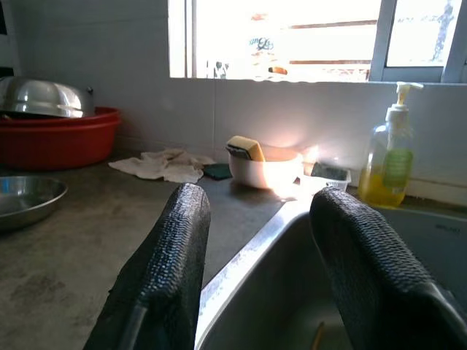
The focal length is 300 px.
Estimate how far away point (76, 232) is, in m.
0.363
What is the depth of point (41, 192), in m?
0.450
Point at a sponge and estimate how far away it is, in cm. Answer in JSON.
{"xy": [242, 147], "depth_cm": 50.7}
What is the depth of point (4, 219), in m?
0.334
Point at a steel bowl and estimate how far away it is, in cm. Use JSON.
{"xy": [25, 96], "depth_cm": 59.5}
